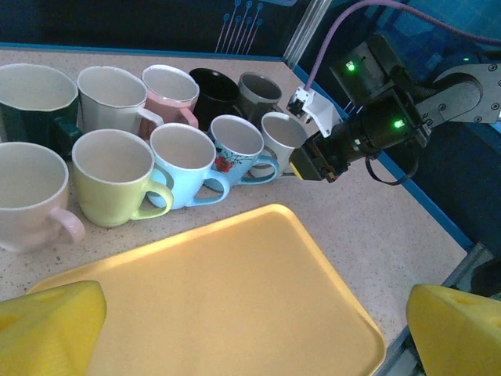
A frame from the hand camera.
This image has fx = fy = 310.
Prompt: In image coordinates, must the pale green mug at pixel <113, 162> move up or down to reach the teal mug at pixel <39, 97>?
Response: Up

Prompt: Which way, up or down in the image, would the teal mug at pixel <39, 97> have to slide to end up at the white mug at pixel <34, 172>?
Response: Down

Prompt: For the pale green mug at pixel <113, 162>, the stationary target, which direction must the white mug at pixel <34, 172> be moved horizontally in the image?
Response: Right

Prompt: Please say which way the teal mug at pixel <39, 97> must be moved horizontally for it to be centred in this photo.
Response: Right

